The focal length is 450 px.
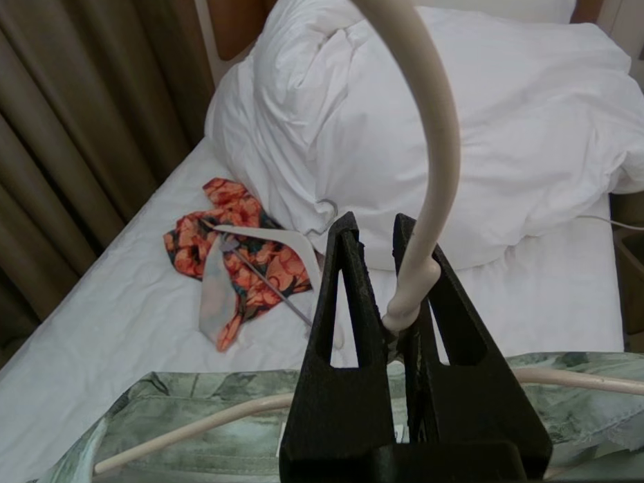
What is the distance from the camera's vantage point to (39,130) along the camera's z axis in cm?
153.7

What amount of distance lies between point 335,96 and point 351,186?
195 millimetres

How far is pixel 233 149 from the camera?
119.3cm

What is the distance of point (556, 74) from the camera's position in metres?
0.908

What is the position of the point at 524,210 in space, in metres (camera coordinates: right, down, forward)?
(0.415, -0.063, 0.887)

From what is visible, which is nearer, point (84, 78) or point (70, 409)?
point (70, 409)

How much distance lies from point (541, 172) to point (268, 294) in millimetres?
627

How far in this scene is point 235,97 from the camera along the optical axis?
3.970 ft

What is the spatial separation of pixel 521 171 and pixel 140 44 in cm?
163.9

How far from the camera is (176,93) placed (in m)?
2.068

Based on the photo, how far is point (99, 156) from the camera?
5.778 ft

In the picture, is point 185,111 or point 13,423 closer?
point 13,423

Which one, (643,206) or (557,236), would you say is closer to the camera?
(557,236)

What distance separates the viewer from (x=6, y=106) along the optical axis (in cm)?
146.2

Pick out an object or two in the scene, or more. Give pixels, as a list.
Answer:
- hanger (427,133)

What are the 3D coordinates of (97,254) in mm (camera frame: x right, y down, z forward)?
(-901, 54, 1834)

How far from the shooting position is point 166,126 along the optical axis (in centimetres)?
201.9

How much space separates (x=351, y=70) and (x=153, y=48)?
1324 mm
